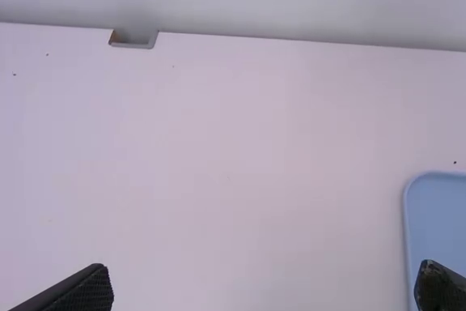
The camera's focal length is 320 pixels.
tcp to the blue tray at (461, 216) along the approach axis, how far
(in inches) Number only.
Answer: 7.8
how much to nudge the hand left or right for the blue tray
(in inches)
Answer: right: 8.1
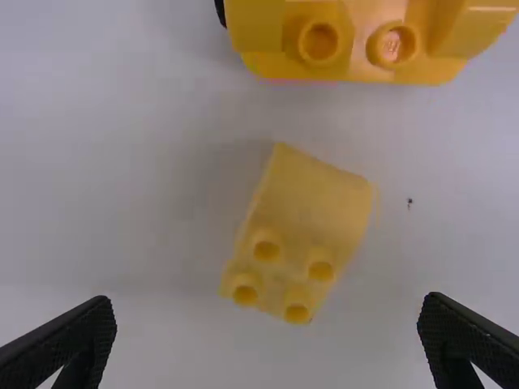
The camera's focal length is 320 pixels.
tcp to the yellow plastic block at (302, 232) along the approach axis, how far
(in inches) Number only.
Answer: 0.2
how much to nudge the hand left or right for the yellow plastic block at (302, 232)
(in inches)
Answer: right: 0.4
